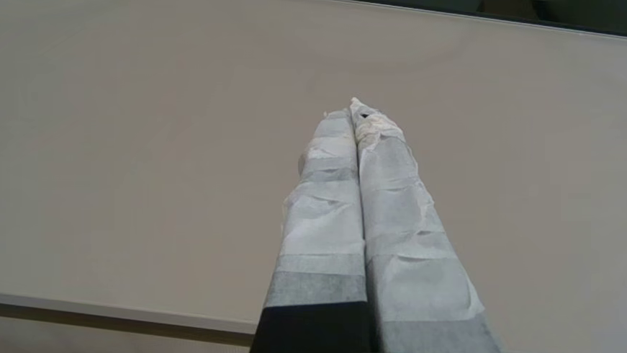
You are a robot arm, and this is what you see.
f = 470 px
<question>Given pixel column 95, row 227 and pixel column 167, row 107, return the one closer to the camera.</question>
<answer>pixel column 95, row 227</answer>
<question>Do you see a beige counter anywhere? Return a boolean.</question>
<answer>true</answer>
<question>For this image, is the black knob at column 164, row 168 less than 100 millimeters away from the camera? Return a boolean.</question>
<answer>black knob not found</answer>
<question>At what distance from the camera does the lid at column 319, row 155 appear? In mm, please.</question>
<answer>no lid in view</answer>
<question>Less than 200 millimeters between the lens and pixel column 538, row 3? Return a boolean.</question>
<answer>false</answer>
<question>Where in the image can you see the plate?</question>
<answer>not in frame</answer>
